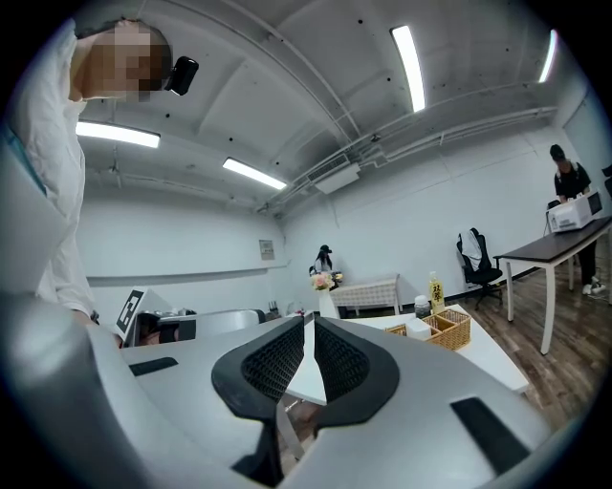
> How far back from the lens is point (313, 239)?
3552mm.
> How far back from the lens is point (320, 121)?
1806mm.
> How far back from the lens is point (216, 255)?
2554mm.
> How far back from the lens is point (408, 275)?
2289mm.
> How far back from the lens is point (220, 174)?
2352mm.
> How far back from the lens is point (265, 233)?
3687mm.
